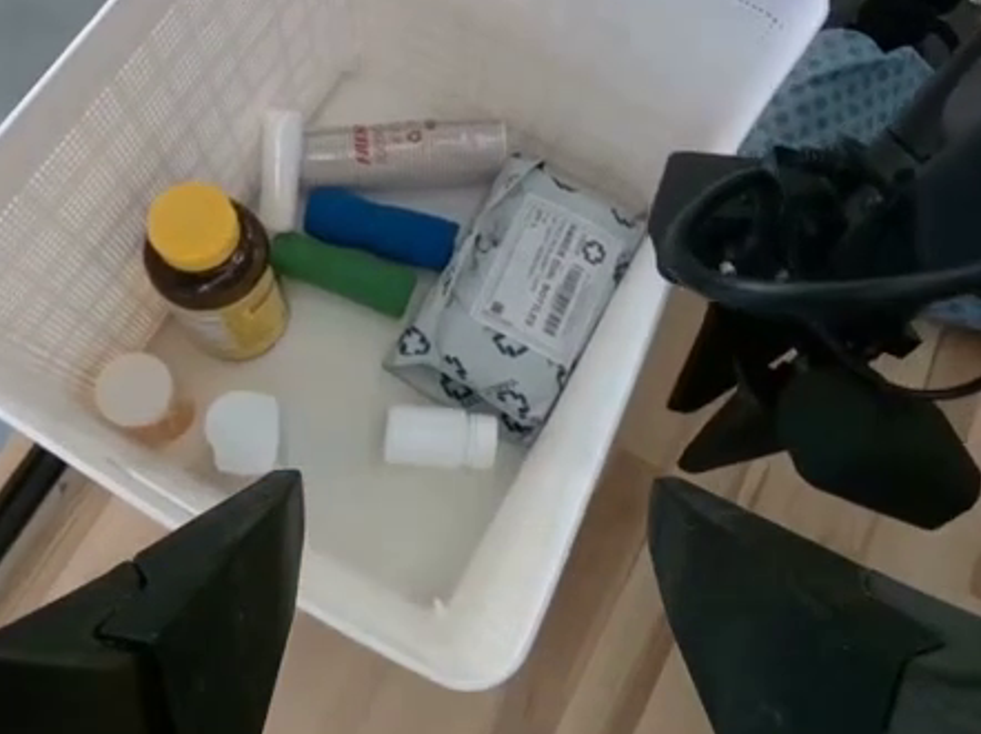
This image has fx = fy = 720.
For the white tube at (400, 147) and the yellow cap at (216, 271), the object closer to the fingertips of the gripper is the yellow cap.
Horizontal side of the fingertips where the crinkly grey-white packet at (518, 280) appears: right
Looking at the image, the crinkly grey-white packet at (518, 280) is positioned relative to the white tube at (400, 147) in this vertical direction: down.
